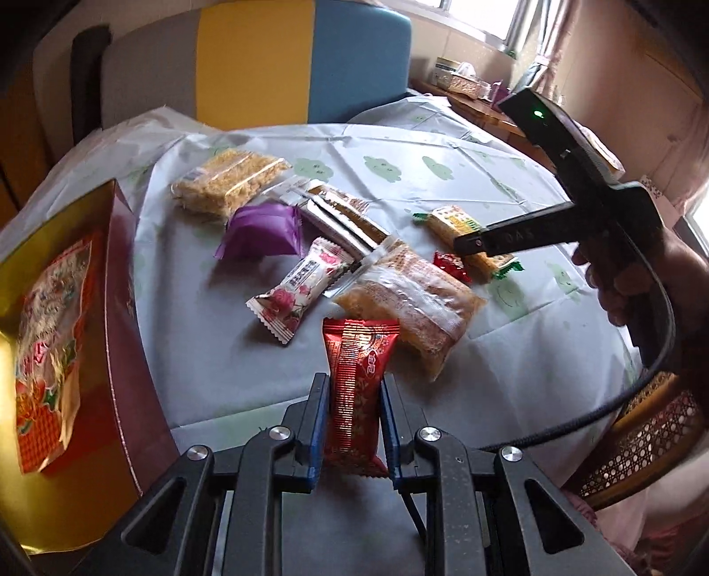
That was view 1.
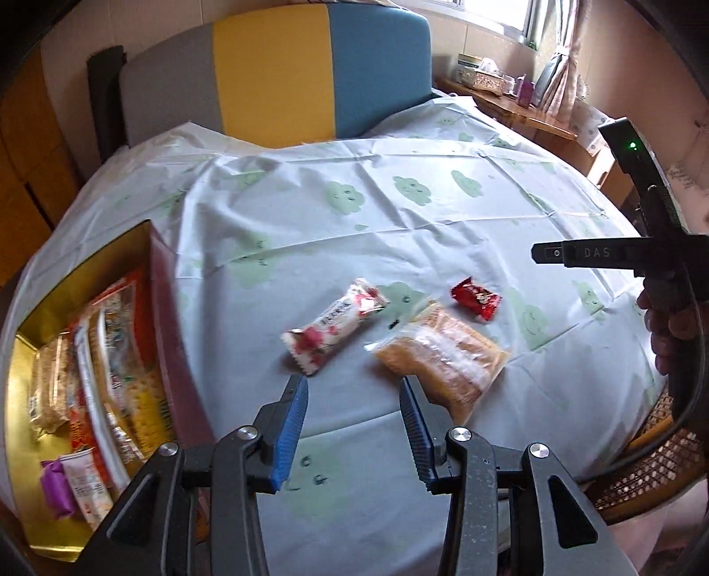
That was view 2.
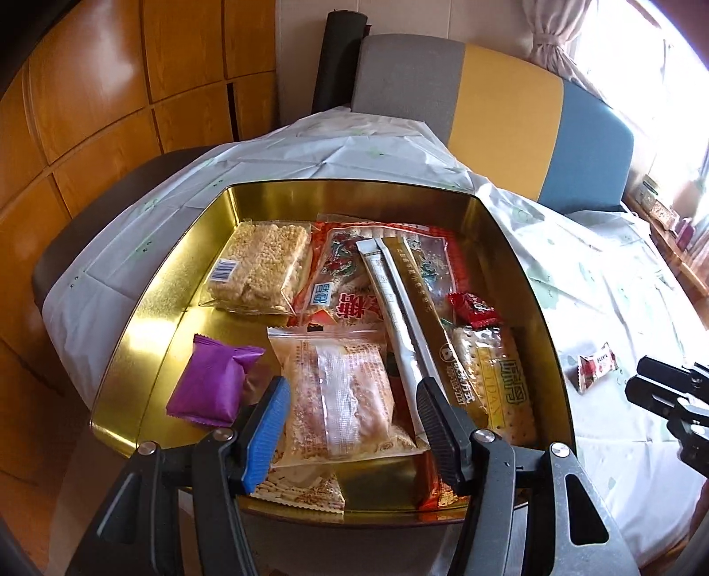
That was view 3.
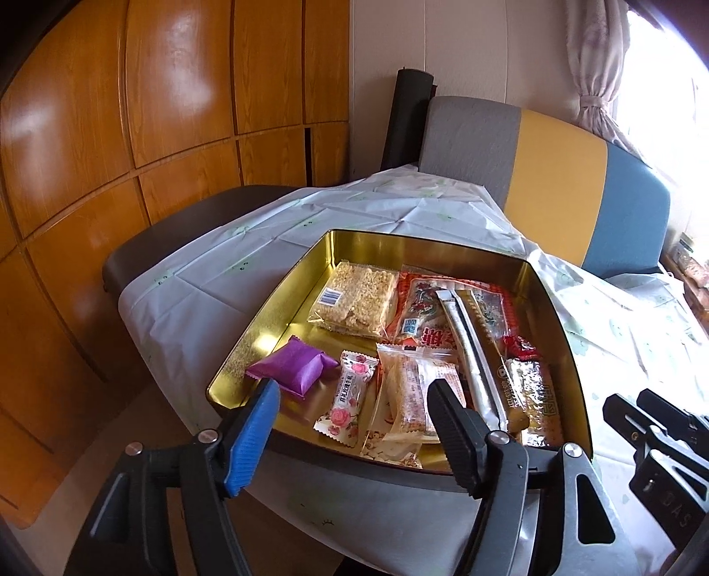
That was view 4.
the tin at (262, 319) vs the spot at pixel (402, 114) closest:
The tin at (262, 319).
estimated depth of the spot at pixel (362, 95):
1.121 m.
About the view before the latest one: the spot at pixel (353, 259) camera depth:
0.218 m.
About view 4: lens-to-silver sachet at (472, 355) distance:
0.212 m.
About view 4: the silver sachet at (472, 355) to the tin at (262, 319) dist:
0.184 m.
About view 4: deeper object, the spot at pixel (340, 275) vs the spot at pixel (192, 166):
The spot at pixel (192, 166).
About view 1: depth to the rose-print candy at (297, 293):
0.163 m.
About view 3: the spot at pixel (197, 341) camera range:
0.170 m.
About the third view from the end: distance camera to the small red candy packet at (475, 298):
0.213 m.
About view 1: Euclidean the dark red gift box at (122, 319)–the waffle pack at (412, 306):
0.171 m.
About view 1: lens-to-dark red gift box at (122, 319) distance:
0.111 m.
